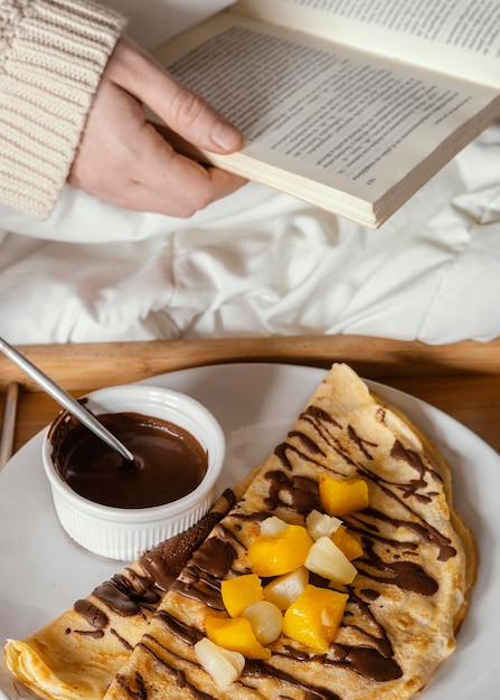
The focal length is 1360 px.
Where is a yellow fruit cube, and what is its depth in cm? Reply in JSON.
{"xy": [314, 617], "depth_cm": 62.5}
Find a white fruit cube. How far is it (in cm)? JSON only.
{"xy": [330, 561], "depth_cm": 64.7}
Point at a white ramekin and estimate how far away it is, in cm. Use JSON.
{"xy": [137, 521], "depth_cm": 66.1}
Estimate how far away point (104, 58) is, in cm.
70.9
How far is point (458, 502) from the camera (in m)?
0.719
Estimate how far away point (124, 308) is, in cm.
79.4
